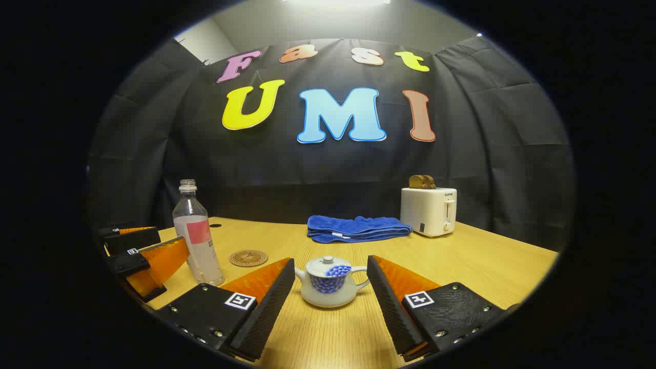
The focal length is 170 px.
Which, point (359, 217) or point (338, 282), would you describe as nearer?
point (338, 282)

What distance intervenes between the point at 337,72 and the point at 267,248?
93.4 centimetres

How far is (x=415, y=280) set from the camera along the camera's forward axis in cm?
8.8

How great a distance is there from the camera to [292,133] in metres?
0.66

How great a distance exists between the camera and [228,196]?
2.219ft

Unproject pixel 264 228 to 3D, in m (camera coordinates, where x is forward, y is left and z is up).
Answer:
(0.602, 0.257, -0.176)

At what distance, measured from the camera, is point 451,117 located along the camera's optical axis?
60.8 cm

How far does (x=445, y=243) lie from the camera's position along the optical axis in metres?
0.35

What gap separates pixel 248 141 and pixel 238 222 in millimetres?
420

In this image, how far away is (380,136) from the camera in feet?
2.12

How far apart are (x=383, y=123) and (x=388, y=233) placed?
0.52 metres

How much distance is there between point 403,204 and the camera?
0.61 metres

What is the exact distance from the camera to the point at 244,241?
431 mm

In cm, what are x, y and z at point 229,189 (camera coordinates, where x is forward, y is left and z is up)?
(67.3, 46.9, -0.3)

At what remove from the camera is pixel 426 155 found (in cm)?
65.0

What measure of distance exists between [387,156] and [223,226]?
2.529 ft

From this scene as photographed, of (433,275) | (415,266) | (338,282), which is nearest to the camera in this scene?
(338,282)

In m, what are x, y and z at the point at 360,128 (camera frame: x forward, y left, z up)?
(0.648, -0.137, 0.294)

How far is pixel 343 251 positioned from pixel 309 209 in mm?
322

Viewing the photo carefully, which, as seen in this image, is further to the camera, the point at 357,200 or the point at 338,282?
the point at 357,200

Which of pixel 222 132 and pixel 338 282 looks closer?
pixel 338 282

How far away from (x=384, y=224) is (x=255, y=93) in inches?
35.02

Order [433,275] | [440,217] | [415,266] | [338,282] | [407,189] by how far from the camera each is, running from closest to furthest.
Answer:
1. [338,282]
2. [433,275]
3. [415,266]
4. [440,217]
5. [407,189]
